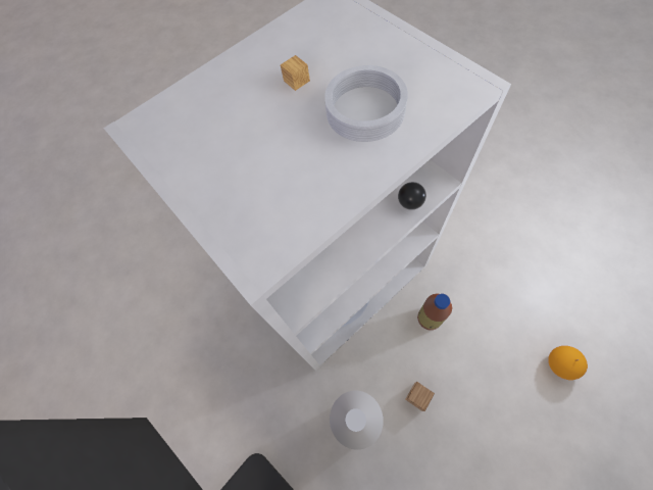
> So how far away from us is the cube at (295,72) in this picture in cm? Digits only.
43.0
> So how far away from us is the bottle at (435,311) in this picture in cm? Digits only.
77.5
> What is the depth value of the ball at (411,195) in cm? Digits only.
54.6
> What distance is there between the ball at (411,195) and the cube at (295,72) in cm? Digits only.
23.7
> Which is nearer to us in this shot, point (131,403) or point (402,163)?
point (402,163)
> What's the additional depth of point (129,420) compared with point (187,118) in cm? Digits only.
21.1
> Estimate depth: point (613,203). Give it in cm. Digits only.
97.9
